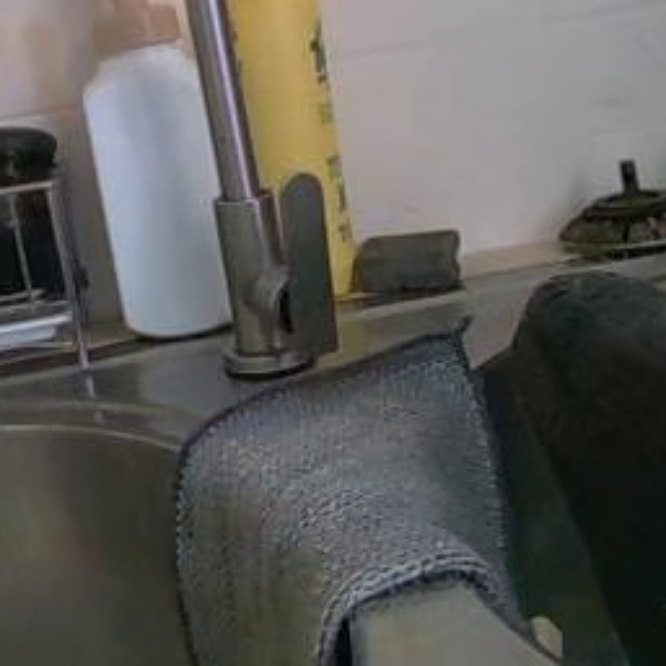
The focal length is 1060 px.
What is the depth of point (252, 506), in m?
0.329
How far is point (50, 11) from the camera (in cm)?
53.2
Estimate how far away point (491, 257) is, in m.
0.547
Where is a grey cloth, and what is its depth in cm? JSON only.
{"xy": [340, 493], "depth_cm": 30.7}
